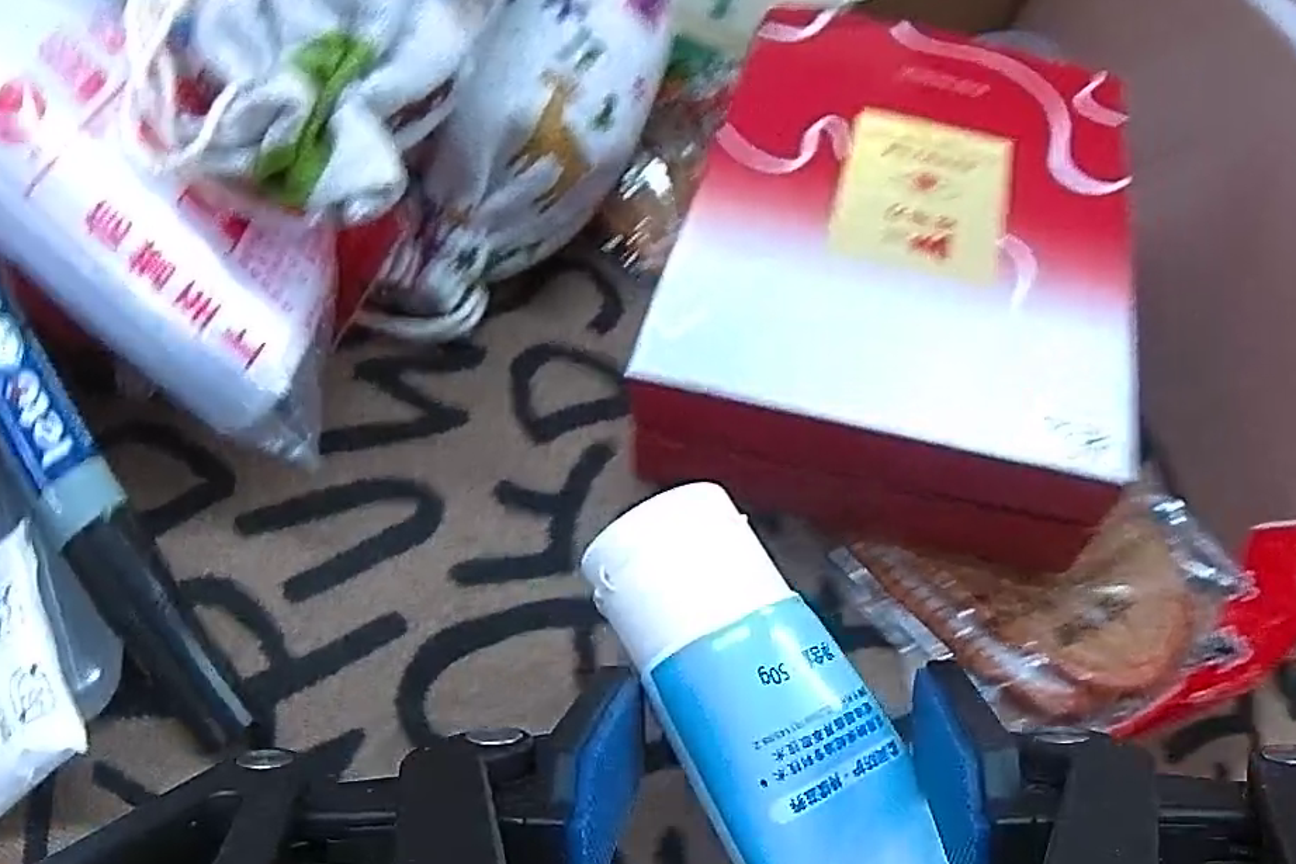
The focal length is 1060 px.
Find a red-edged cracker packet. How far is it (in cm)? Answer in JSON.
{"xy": [1081, 614], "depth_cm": 23.0}
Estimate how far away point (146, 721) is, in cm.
15.5
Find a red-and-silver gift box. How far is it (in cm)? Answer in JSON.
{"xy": [891, 277], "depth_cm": 22.3}
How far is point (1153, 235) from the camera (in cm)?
31.4
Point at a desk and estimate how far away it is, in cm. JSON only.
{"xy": [449, 502], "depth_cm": 21.0}
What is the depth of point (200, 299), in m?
0.16
